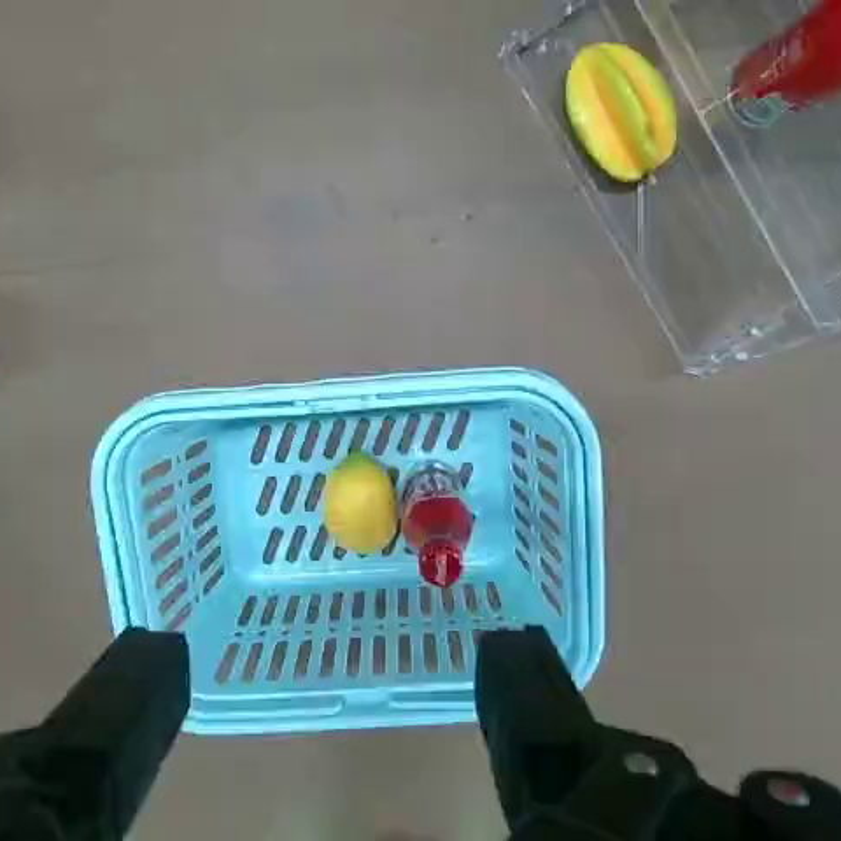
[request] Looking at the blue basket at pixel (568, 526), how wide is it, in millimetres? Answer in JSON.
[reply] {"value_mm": 322}
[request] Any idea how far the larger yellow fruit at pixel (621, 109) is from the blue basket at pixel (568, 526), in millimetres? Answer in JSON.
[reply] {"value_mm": 305}
